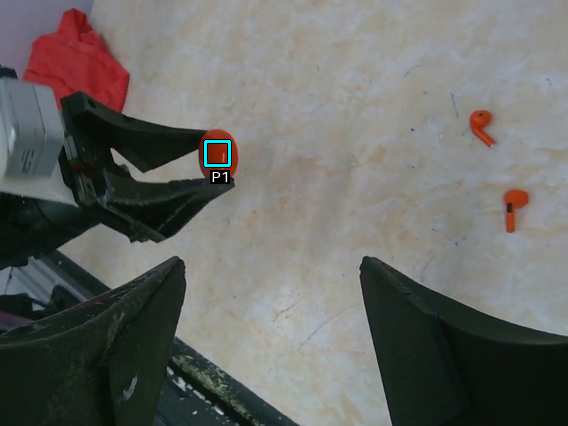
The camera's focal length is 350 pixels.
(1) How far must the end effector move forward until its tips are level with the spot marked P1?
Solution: 15.4 cm
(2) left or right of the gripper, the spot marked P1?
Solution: left
